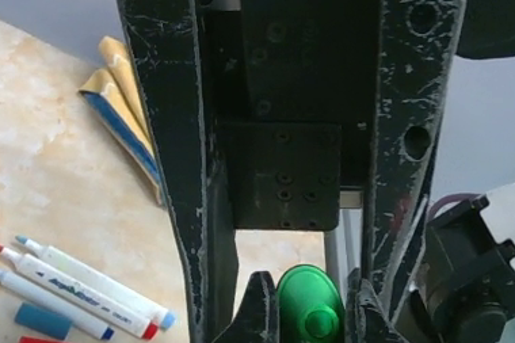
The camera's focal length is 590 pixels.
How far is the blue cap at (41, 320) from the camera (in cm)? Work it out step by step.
Physical size ≈ 3.1 cm
Endpoints: (17, 310), (68, 331)
Size in pixels = √((68 - 17)² + (331 - 310)²) = 55 px
Distance from the camera = focal length · physical size / size in pixels = 590 · 3.1 / 55 = 33.3 cm
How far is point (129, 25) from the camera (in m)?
0.157
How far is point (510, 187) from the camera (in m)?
0.406
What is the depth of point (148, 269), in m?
0.421
